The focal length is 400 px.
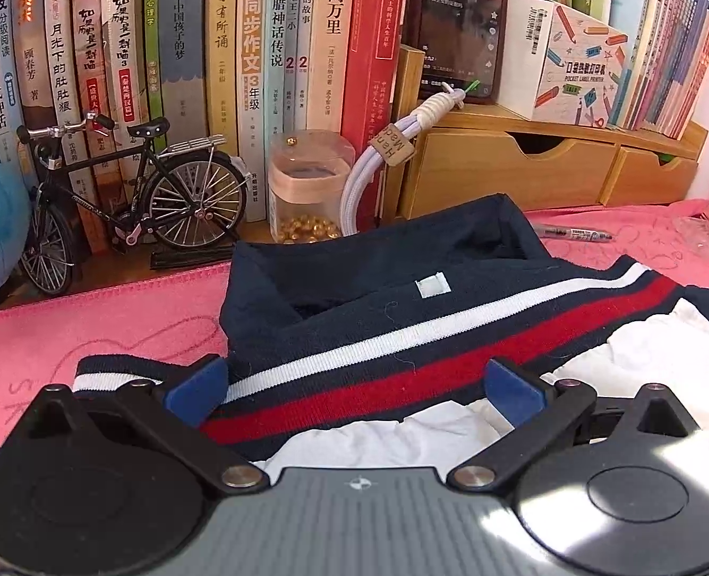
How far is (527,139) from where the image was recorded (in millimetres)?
274

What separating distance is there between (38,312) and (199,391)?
0.511ft

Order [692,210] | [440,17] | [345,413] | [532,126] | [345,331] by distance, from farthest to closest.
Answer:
[692,210], [532,126], [440,17], [345,331], [345,413]

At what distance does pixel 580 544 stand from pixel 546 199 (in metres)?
0.320

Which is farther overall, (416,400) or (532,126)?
(532,126)

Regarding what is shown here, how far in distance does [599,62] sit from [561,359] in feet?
0.840

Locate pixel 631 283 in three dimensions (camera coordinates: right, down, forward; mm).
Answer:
(153, 0, 181)

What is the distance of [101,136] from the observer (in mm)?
182

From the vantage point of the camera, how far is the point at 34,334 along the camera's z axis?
16.8 centimetres

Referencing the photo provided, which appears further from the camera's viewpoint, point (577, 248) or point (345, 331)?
point (577, 248)

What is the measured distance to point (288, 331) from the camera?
154mm

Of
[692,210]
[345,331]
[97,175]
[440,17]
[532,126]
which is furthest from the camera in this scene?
[692,210]

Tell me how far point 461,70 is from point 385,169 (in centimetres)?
9.6

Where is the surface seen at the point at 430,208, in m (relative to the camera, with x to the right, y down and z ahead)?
(0.053, -0.055, 0.269)

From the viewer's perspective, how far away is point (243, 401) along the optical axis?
0.441 ft

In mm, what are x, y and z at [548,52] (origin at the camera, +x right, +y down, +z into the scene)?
(136, -163, 217)

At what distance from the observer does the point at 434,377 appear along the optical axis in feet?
0.472

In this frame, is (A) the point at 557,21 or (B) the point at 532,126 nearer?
(A) the point at 557,21

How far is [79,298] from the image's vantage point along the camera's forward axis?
0.633ft

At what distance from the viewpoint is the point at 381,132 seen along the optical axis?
213mm

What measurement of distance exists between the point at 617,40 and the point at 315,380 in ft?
1.141

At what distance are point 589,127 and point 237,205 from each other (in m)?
0.295

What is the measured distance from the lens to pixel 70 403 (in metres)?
0.075
